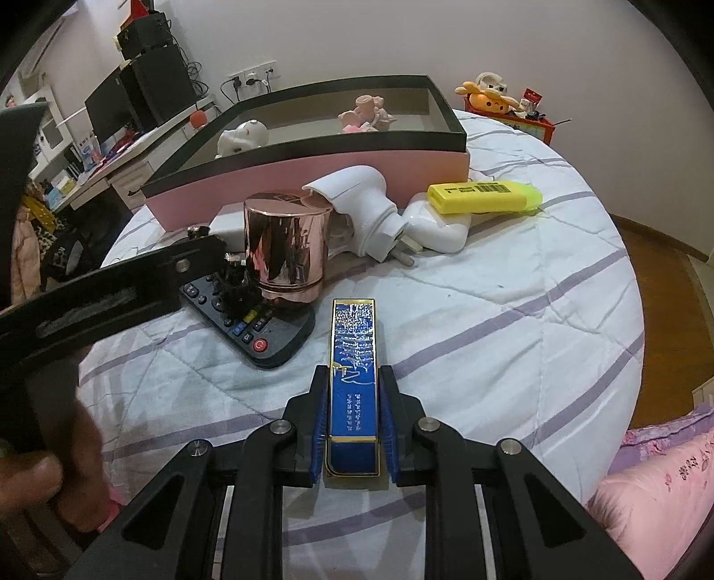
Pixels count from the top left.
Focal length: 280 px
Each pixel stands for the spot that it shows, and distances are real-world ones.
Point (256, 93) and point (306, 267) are 127.3 centimetres apart.
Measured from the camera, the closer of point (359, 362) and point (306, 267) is point (359, 362).
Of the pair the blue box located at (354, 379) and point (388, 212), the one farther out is point (388, 212).
